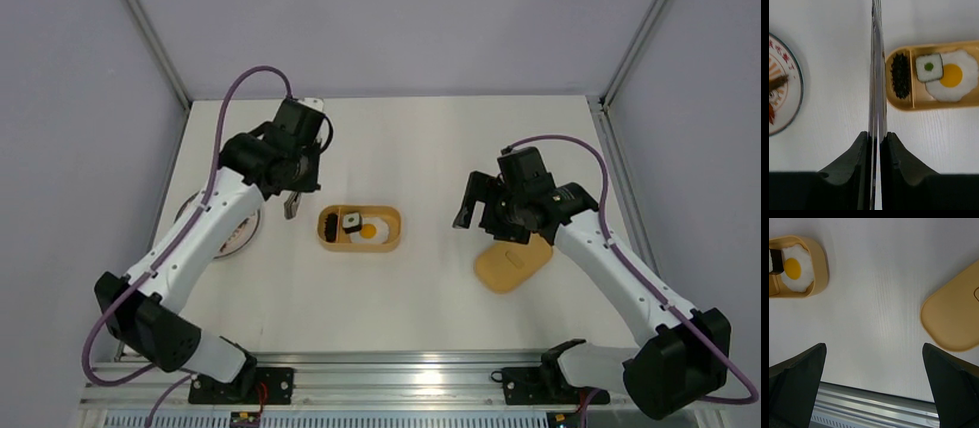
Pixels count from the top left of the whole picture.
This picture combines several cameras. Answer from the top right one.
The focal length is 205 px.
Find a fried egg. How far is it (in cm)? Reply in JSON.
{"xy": [951, 76], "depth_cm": 34.1}
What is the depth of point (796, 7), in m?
0.349
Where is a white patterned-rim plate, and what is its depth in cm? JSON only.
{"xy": [787, 51], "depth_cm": 34.4}
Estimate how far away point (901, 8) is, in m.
0.338
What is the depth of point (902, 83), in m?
0.335
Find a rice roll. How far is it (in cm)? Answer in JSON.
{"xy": [929, 67], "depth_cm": 32.3}
